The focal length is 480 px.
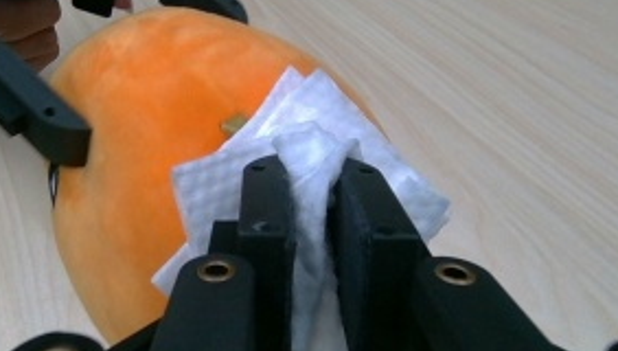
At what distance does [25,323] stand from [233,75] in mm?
153

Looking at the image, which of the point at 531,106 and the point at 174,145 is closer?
the point at 174,145

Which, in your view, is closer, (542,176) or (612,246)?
(612,246)

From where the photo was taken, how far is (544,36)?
13.25 inches

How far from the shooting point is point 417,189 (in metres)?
0.108

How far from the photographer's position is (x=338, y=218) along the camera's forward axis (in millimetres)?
91

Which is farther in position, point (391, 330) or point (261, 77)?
point (261, 77)

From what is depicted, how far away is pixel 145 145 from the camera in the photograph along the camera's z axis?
0.110m

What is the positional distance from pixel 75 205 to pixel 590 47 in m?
0.334

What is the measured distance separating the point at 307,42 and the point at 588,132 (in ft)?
0.574

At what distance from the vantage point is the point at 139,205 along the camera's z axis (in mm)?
103

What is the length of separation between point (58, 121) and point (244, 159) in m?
0.068

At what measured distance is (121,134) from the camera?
5.00 inches

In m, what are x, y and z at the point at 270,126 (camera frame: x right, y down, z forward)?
(-0.009, -0.012, 0.111)

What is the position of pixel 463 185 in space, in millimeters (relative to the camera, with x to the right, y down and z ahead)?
(78, 5, 252)

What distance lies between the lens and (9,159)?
25.0cm

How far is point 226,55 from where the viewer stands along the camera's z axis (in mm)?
128

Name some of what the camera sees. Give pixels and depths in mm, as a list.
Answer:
- small tan stub (235, 123): 113 mm
- folded white wipe (312, 187): 93 mm
